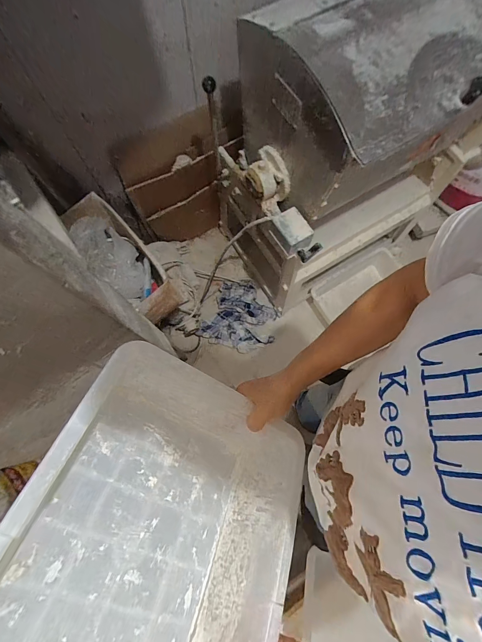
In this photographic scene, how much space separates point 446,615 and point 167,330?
120.0cm

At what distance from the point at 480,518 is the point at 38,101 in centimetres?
98.4

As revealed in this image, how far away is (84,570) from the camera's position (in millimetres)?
356

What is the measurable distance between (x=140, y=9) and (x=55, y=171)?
0.415m

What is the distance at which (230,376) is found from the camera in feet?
4.235

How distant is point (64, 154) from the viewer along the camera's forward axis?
2.532 ft

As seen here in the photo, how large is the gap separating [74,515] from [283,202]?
83.1cm

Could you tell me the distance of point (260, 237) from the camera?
1028 millimetres

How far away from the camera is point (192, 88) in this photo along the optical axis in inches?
32.30

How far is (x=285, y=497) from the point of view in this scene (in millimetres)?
431

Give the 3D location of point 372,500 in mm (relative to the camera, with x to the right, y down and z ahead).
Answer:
(107, 146, 242)

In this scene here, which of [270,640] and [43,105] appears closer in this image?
[270,640]

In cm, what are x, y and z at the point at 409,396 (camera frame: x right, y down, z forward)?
(12.8, 5.7, 22.7)

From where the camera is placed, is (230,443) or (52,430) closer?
(230,443)

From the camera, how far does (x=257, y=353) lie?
4.228 ft

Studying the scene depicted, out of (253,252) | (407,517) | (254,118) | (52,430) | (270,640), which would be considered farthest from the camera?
(253,252)

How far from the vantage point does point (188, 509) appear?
448mm

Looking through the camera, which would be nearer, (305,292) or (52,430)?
(52,430)

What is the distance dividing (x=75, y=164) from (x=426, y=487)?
3.258ft

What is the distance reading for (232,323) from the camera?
1.290 metres

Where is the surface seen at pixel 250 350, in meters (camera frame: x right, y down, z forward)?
(0.042, 0.127, 1.281)

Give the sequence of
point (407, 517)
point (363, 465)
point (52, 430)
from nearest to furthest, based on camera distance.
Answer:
point (407, 517), point (363, 465), point (52, 430)

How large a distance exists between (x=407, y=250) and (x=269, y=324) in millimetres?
701
